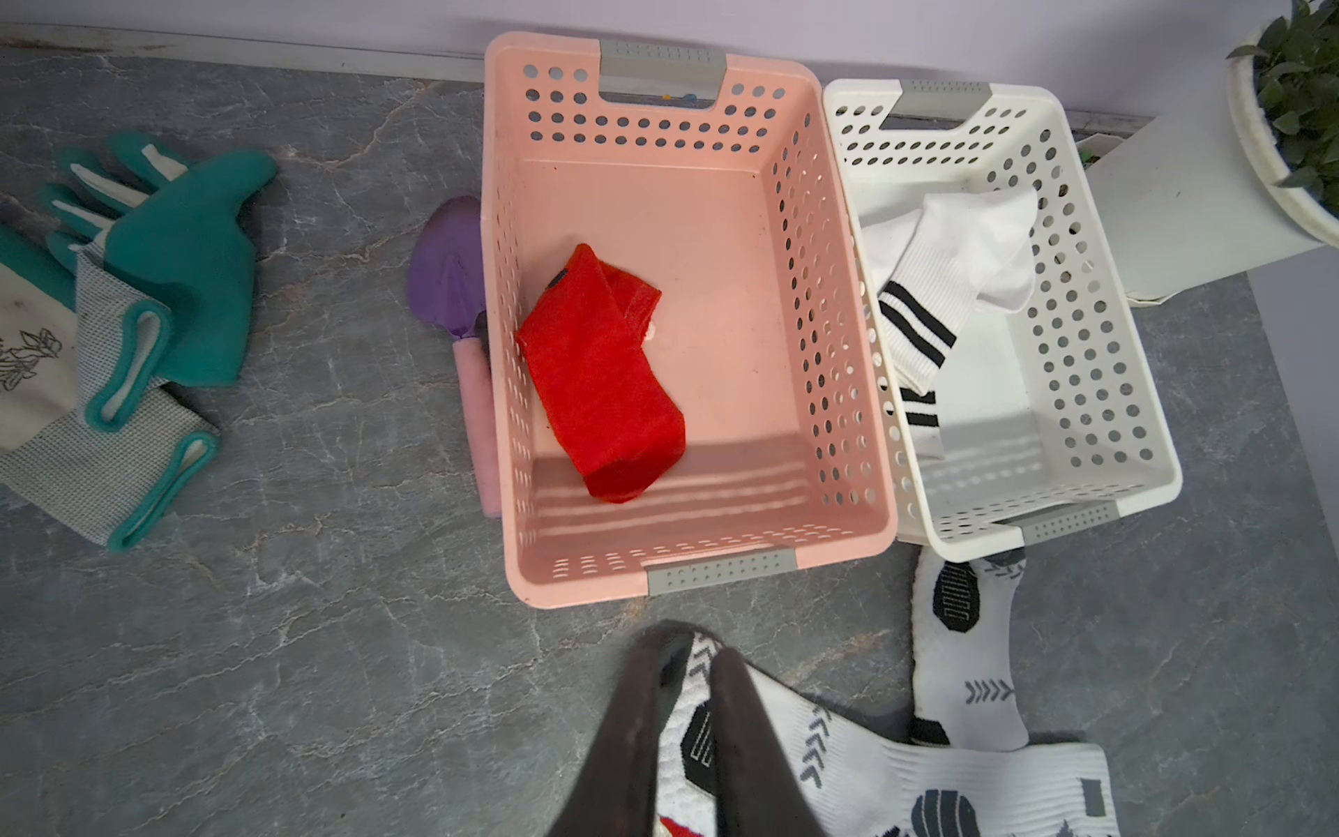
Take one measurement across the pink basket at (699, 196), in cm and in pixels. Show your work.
True size: about 29.4 cm
Edge pixels: (669, 99), (704, 583)
Size in the image = sqrt((704 - 669)^2 + (583 - 99)^2) = 485 px
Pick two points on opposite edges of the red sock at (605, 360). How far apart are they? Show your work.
True size: about 14.5 cm
Edge pixels: (568, 262), (651, 482)
Size in the image = sqrt((651 - 568)^2 + (482 - 262)^2) = 235 px
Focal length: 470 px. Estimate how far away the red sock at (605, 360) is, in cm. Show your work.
Distance = focal length * true size / size in the image = 470 * 14.5 / 235 = 29.0 cm
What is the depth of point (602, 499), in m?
0.30
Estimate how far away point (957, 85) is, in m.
0.34
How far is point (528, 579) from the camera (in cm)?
22.2
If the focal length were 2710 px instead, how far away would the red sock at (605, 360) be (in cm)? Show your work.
Distance = focal length * true size / size in the image = 2710 * 14.5 / 235 = 167.2 cm
